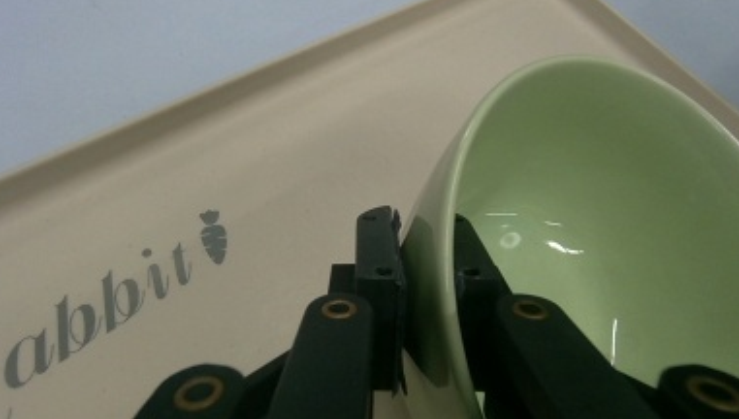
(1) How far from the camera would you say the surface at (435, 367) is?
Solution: about 0.073 m
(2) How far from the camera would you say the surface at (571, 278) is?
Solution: about 0.150 m
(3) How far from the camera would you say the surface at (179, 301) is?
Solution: about 0.132 m
